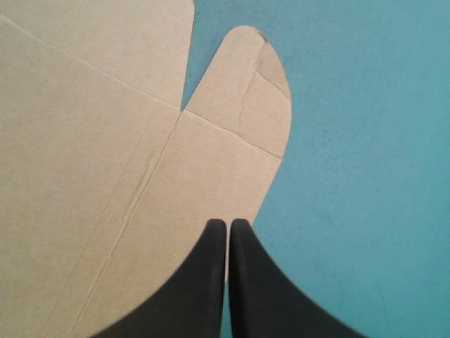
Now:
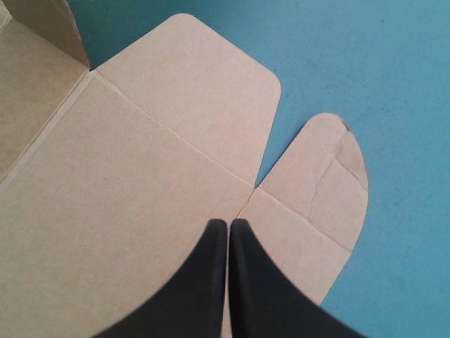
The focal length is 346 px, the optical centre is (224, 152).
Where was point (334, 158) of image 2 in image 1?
[255, 71]
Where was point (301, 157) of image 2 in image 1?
[223, 73]
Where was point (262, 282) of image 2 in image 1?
on the gripper
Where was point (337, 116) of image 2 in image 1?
[254, 28]
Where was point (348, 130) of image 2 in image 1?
[266, 41]
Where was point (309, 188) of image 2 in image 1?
[234, 104]
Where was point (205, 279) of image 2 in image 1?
on the gripper
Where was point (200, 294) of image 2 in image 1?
on the gripper
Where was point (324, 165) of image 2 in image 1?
[246, 79]
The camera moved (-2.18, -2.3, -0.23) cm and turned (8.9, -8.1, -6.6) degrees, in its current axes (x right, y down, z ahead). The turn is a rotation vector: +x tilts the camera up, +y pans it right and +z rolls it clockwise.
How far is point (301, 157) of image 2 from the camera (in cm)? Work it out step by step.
In image 1: (223, 73)
Lens distortion: small
Corrected for the turn = (223, 73) rotated by (-8.9, 8.1, 6.6) degrees = (278, 131)
Parallax in y = 131 − 157 = -26 px
Pixels from centre = 131 − 152 = -21 px
Depth = (focal length × move down − pixels from centre × move ahead) / parallax = (346 × (-2.3) − (-21) × (-0.23)) / (-26) = (-795.8 − 4.83) / (-26) = -800.63 / (-26) = 30.8 cm
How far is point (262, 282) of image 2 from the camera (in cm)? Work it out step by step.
In image 1: it moves with the camera, so can't triangulate
Depth ≈ 8.0 cm
